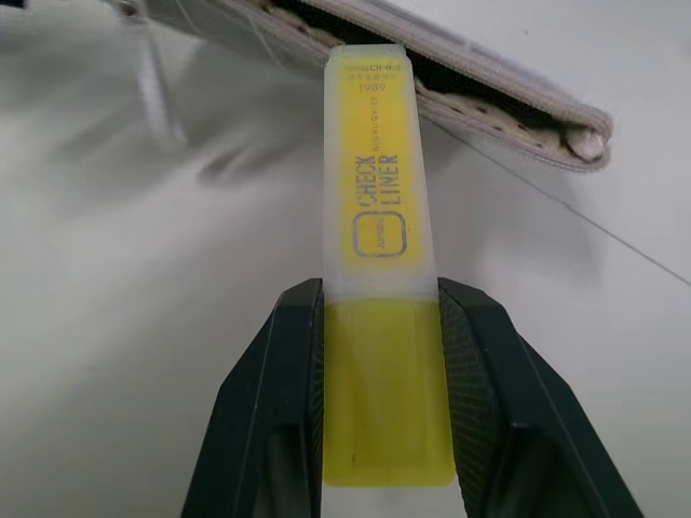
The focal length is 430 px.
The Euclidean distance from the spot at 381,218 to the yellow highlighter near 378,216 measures 1 millimeter.
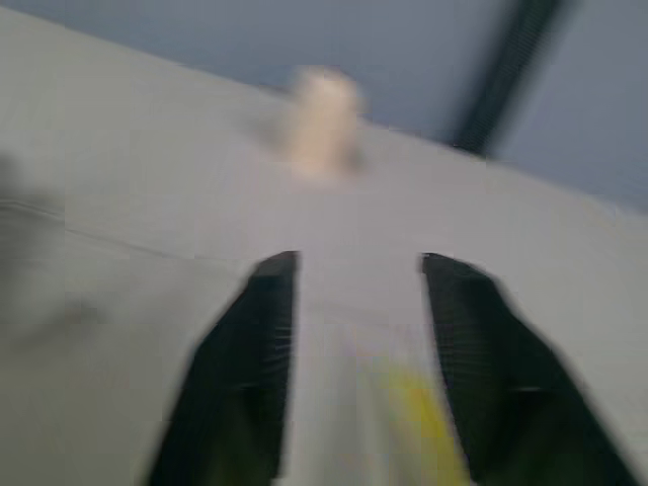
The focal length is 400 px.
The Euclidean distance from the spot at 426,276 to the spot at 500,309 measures 24 millimeters.
